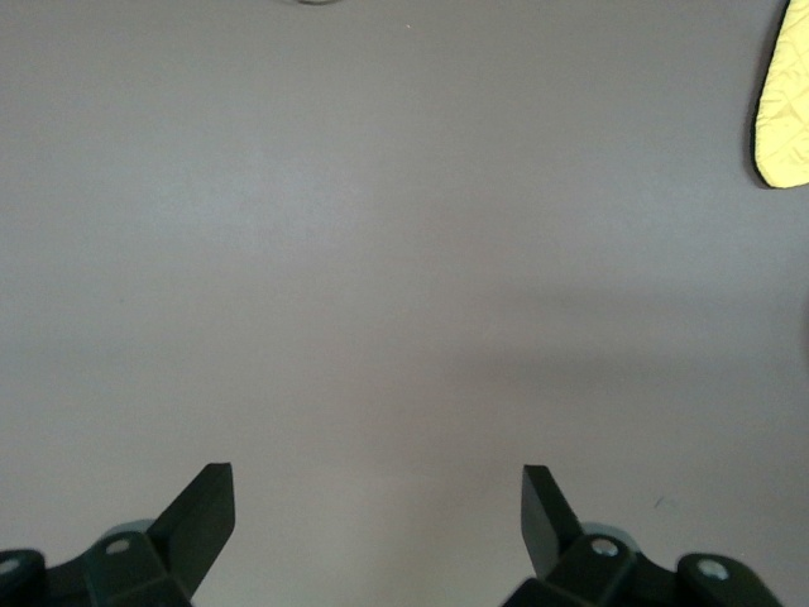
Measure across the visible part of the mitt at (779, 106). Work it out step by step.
Real span ≈ 17.9 cm
Opposite edges: (779, 28), (779, 187)
Span in the image = 187 − 28 = 159 px
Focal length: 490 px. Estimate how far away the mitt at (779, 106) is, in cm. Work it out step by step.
Distance = focal length × real span / span in the image = 490 × 17.9 / 159 = 55.2 cm
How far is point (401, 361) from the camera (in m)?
0.629
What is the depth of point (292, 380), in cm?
63.6
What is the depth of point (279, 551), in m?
0.672
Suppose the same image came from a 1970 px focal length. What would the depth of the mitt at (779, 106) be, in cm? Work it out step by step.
Distance = focal length × real span / span in the image = 1970 × 17.9 / 159 = 221.8 cm
